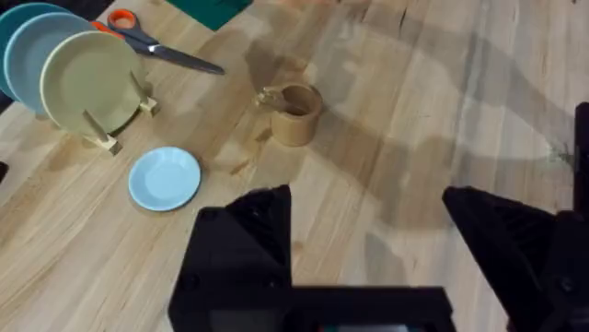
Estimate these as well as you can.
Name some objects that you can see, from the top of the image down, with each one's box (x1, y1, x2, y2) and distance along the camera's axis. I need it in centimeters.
orange handled scissors: [92, 9, 225, 75], 48.4 cm
blue plate: [4, 13, 95, 114], 33.2 cm
beige plate: [40, 31, 144, 136], 34.6 cm
brown wooden mug: [257, 83, 323, 147], 41.1 cm
small light blue plate: [129, 147, 202, 211], 38.7 cm

